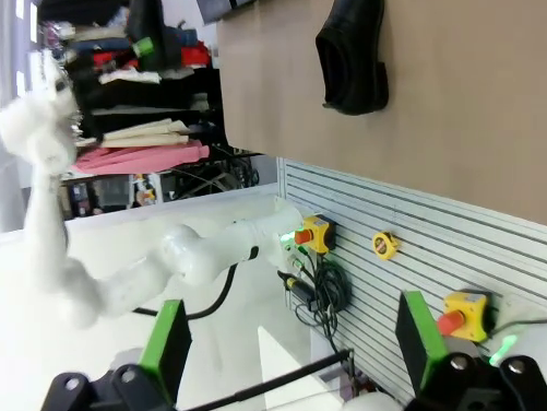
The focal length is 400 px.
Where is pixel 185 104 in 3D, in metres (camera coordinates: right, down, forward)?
(-0.464, -0.524, 1.987)

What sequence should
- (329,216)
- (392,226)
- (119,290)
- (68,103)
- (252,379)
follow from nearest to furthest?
(68,103) < (392,226) < (119,290) < (329,216) < (252,379)

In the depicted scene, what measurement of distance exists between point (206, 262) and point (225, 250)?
0.064 m

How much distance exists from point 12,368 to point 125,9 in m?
1.868

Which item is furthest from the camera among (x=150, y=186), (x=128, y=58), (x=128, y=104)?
(x=150, y=186)

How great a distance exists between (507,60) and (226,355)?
1.955 metres

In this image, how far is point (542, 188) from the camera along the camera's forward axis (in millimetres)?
383

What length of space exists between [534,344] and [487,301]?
13.1cm

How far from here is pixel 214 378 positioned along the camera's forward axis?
1.984m

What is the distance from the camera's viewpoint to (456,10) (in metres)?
0.427

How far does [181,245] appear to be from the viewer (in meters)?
1.019

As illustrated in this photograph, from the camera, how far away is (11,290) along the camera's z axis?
134.1cm

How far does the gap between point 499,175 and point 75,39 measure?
6.277 feet

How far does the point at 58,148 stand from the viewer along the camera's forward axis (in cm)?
67.7

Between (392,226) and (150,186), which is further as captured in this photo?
(150,186)

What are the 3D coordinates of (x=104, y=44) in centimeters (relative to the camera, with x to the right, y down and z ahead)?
(-83.1, -77.4, 169.7)

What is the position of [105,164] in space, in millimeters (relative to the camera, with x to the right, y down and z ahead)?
(-857, -202, 1886)

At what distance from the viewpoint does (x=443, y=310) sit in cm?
73.5

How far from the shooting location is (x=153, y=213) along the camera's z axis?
2105 mm

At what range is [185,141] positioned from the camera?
2.077m

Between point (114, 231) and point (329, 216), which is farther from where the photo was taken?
point (114, 231)

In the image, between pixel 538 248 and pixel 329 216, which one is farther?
pixel 329 216

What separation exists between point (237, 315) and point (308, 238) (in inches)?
44.51
